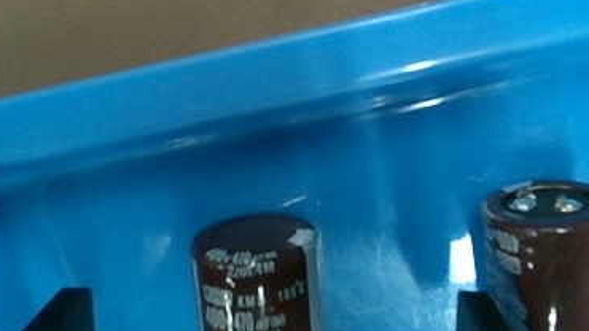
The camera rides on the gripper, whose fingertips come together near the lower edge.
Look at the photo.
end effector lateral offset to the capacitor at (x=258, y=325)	0.2 centimetres left
